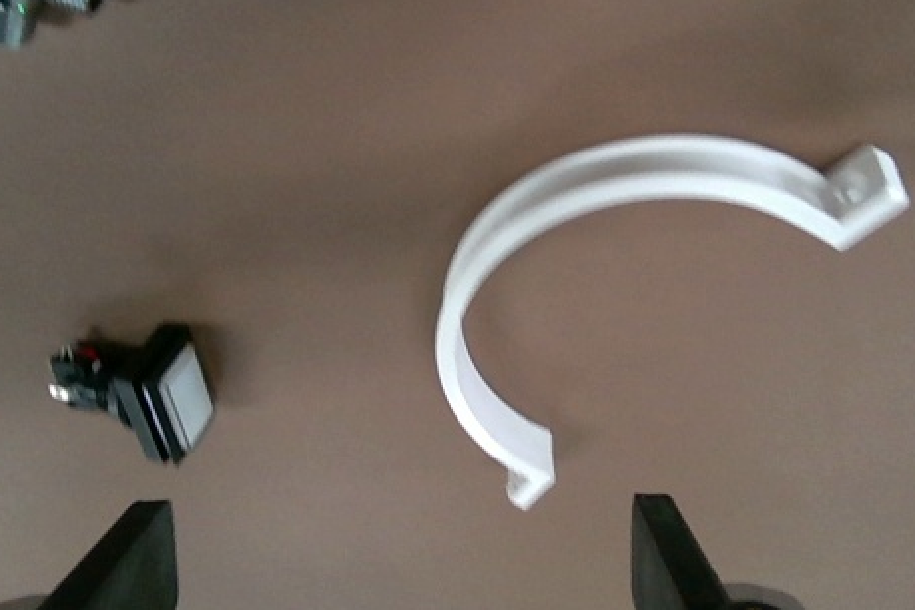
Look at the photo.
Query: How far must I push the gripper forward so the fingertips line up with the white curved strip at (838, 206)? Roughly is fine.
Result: ~8 cm.
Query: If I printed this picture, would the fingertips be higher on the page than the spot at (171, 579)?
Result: Yes.
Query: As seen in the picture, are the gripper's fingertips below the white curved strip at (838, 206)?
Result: Yes.
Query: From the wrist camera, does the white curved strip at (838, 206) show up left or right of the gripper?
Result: Right.
